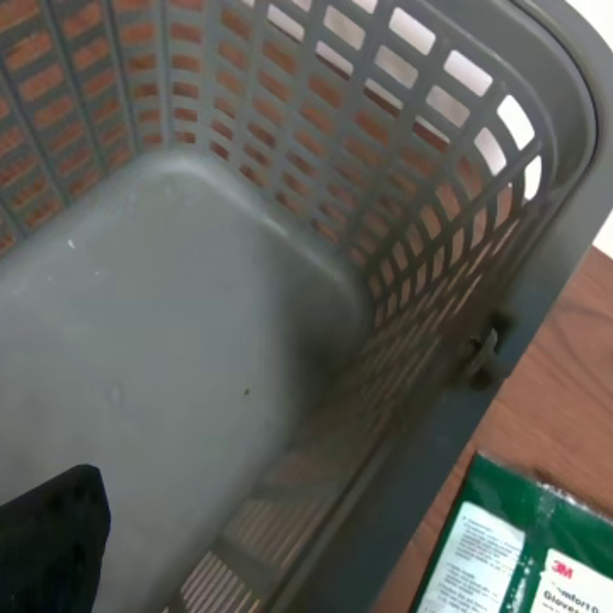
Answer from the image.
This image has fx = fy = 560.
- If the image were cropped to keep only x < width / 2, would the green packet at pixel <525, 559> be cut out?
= yes
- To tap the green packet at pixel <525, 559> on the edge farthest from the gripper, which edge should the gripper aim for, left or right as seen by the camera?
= right
